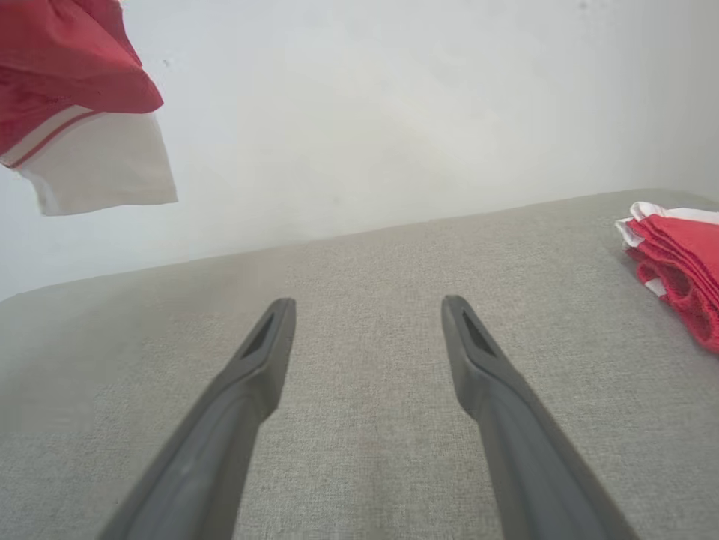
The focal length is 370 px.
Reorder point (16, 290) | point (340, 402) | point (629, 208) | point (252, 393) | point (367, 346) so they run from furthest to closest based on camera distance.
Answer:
1. point (16, 290)
2. point (629, 208)
3. point (367, 346)
4. point (340, 402)
5. point (252, 393)

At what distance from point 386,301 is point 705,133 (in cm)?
57.4

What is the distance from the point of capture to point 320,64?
532 millimetres

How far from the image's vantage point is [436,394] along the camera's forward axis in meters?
0.23

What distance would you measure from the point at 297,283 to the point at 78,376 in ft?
0.69

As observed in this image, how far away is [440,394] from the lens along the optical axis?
0.748 feet

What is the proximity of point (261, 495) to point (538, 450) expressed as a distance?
0.19 meters

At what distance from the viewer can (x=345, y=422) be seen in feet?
0.74

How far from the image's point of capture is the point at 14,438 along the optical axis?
0.28 m

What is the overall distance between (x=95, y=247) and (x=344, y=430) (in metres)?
0.71

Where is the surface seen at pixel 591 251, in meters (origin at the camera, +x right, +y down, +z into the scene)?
(0.215, -0.018, 0.326)

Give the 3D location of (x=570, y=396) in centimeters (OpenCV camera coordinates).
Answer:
(12.7, 7.6, 20.6)

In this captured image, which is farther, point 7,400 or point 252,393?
point 7,400

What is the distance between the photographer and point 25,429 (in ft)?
0.93

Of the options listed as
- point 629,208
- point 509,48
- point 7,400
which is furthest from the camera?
point 509,48

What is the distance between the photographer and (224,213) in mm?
657

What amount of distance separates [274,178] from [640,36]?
556 millimetres

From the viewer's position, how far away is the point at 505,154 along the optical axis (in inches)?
22.06

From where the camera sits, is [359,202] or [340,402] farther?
[359,202]

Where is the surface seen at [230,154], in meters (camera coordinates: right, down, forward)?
(-0.204, -0.182, 0.607)

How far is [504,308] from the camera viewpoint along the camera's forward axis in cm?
28.1

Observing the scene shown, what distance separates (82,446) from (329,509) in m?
0.20

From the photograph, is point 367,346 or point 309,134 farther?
point 309,134
